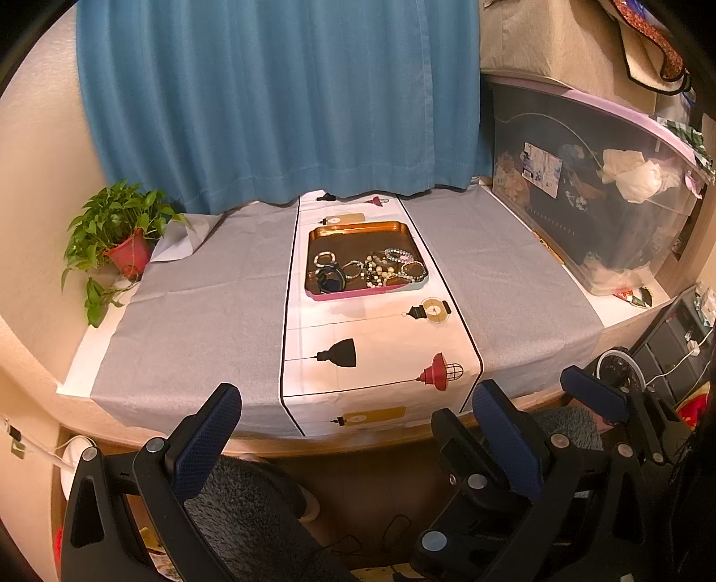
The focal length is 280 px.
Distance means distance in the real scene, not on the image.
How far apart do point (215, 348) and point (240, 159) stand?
2.059 feet

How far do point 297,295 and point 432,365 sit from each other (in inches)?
11.97

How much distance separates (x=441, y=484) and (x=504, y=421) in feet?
2.744

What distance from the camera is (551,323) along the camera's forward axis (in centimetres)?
45.1

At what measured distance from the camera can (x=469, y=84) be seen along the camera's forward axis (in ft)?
1.861

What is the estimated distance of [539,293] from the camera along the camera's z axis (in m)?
0.508

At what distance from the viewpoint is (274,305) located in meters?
0.548

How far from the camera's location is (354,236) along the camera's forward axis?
70.4 cm

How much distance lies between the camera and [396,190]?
32.03 inches

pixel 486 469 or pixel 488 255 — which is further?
pixel 488 255

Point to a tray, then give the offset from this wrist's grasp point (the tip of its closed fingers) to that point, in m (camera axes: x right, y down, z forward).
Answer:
[358, 230], offset (0.008, -0.231, 0.590)

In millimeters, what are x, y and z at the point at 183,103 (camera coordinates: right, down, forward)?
(-514, -598, 537)

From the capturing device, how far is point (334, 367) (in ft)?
1.437

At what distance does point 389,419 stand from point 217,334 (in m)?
0.377

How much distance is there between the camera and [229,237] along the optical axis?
0.771 m

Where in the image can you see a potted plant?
[121, 232]

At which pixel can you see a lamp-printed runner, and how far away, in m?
(381, 349), 0.454 m

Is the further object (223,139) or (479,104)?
(223,139)

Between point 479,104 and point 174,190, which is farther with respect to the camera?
point 174,190

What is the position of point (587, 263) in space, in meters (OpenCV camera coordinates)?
(0.561, -0.098, 0.486)
